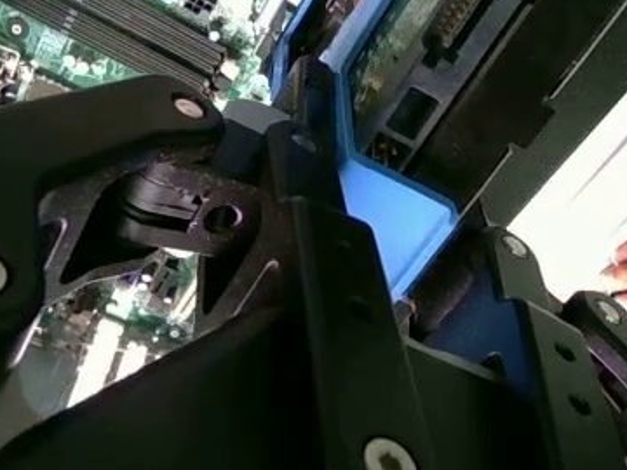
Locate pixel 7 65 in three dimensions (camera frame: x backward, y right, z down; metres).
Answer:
(-0.362, -0.161, -0.090)

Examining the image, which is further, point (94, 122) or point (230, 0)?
point (230, 0)

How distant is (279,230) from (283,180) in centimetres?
1.1

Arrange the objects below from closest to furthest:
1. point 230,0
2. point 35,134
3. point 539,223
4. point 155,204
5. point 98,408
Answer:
point 98,408, point 35,134, point 155,204, point 230,0, point 539,223

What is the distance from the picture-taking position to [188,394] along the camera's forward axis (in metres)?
0.072

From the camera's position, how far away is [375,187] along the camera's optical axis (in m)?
0.136

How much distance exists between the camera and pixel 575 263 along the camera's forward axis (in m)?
0.457

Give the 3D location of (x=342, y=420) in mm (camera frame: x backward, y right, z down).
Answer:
(-69, 3, 18)

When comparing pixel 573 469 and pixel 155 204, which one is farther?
pixel 155 204

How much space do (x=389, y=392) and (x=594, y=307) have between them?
6.4 centimetres

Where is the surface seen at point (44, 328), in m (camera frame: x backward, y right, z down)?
(-0.428, -0.163, 0.056)

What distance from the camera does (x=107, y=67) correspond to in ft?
1.192

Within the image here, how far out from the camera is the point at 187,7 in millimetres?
333

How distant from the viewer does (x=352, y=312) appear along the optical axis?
0.083 m

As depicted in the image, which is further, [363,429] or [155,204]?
[155,204]

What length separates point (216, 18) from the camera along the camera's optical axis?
1.130 feet

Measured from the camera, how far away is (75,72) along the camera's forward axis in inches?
14.25

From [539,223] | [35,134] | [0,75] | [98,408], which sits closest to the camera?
[98,408]

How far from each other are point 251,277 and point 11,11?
12.17 inches

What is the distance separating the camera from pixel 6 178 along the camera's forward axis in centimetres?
8.0

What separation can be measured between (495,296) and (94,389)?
358mm

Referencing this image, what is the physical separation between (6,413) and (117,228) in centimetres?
4.4

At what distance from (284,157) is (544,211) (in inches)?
14.06
